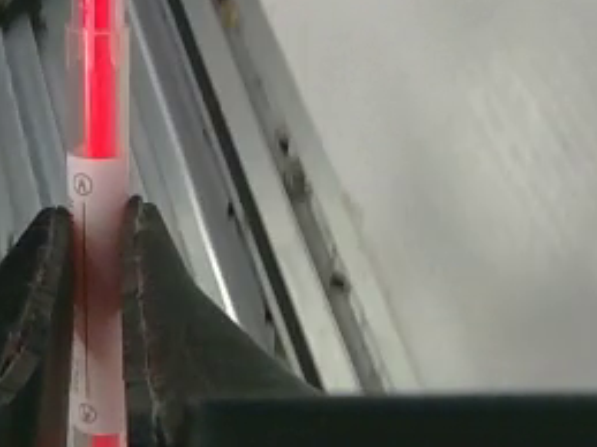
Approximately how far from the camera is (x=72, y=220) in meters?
0.13

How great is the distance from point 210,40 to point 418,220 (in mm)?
88

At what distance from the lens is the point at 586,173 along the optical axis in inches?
7.90

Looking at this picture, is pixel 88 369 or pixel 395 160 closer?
pixel 88 369

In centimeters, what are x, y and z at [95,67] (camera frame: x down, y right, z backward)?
(-2.4, -3.1, -13.8)

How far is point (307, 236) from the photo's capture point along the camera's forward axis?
9.41 inches

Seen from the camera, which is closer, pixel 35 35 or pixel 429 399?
pixel 429 399

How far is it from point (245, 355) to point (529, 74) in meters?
0.14

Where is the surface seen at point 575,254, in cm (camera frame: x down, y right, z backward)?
(0.6, 5.5, -20.0)

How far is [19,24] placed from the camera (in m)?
0.33

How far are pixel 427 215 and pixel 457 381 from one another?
0.122 ft

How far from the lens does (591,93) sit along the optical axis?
0.661 feet

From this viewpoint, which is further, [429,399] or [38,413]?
[38,413]

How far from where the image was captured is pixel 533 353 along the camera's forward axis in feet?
0.67

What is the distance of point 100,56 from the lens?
138 mm

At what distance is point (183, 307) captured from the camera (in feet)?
0.33

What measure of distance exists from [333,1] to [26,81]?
130 mm

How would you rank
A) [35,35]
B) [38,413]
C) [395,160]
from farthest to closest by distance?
[35,35]
[395,160]
[38,413]

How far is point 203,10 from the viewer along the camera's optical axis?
27.1cm

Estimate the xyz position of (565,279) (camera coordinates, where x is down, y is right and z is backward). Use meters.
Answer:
(0.011, 0.053, -0.201)

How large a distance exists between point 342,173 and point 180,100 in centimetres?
6.4

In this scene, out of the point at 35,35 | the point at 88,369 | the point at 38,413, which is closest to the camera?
the point at 38,413

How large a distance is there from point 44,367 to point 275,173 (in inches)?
6.50
